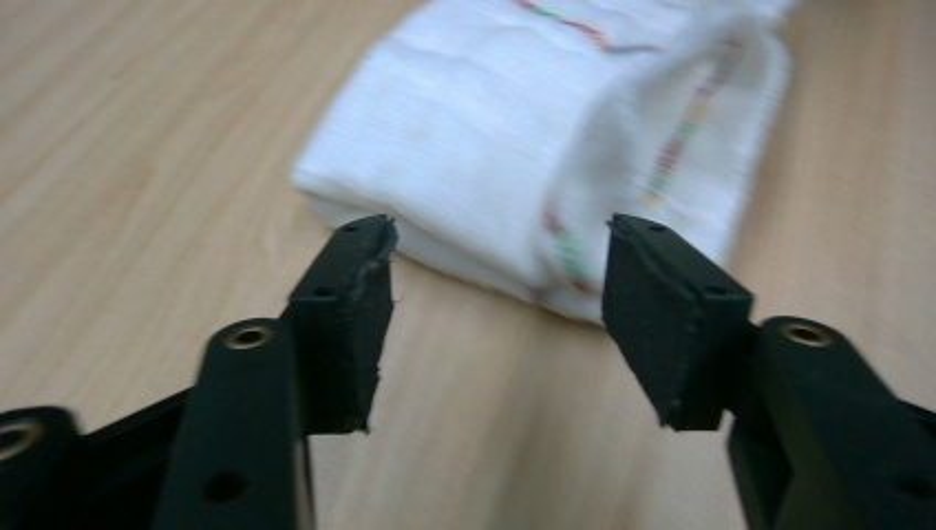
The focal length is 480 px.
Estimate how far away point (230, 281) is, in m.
0.174
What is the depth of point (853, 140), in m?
0.170
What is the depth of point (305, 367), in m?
0.079
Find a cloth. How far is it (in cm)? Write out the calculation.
Position in the image: (528, 115)
Edges: (299, 161), (756, 161)
Size in the image = 756 - 299 = 457 px
Actual size ~ 15.7 cm
Distance = focal length * actual size / size in the image = 480 * 15.7 / 457 = 16.5 cm
